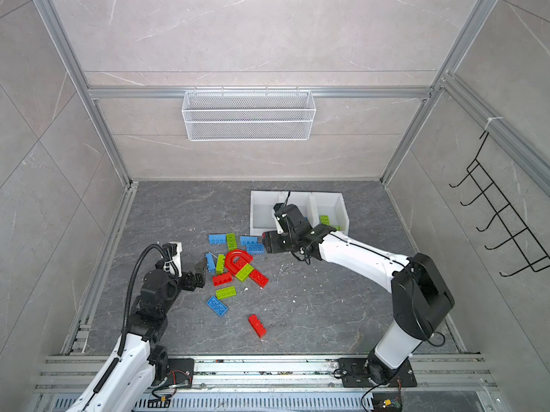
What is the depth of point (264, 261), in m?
0.976
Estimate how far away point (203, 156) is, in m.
1.176
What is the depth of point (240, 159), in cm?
118.1
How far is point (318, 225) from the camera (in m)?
0.673
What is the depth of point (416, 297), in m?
0.459
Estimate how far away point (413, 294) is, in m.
0.438
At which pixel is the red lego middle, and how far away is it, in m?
(261, 280), 0.915 m
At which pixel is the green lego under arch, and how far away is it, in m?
(245, 272), 0.930 m
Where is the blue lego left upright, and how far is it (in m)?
(212, 266), 0.932 m
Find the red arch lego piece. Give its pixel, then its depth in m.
(235, 260), 0.973 m
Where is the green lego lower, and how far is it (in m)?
(232, 290), 0.899 m
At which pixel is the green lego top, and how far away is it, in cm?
(231, 238), 101.7 cm
